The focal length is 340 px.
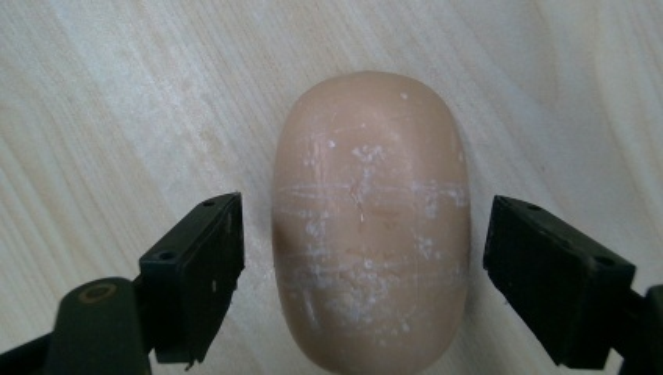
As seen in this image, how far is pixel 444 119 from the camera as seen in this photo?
99mm

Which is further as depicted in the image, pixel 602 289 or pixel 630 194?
pixel 630 194

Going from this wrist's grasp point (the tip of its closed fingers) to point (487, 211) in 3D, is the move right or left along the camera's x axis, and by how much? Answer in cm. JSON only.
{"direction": "right", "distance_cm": 4.5}

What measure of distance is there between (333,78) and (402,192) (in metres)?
0.043

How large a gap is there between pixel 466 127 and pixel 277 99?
6.5 centimetres

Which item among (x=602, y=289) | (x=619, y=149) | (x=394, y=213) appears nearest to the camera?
(x=602, y=289)

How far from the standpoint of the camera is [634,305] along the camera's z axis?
0.062 meters

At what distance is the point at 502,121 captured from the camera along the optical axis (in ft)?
0.371

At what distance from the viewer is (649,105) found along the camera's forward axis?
0.363 feet

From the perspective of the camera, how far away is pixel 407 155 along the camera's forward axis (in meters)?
0.092

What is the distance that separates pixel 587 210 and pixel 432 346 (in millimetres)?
73

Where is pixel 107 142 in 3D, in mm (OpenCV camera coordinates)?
(-79, -16, 120)

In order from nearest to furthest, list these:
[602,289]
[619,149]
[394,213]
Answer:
[602,289] < [394,213] < [619,149]

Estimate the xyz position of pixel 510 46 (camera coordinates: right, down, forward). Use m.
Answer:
(0.059, -0.047, 0.111)

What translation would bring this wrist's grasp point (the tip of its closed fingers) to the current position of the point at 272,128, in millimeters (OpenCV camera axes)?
(-29, -29, 4)

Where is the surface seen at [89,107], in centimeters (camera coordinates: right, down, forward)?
(-8.5, -2.9, 11.9)

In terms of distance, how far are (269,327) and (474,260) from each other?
7.7 centimetres

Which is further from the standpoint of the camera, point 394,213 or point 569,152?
point 569,152

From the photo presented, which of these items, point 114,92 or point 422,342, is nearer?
point 422,342

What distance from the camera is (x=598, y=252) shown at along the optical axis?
0.064m

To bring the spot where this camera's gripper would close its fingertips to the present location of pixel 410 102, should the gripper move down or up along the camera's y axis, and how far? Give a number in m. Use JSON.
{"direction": "up", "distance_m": 0.033}

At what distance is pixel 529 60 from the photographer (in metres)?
0.111

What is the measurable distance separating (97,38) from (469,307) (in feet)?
0.526

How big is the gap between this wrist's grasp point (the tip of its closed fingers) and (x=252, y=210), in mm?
37

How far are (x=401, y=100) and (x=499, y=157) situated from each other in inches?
1.70

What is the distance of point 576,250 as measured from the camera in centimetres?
6.6

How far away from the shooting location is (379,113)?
95 mm
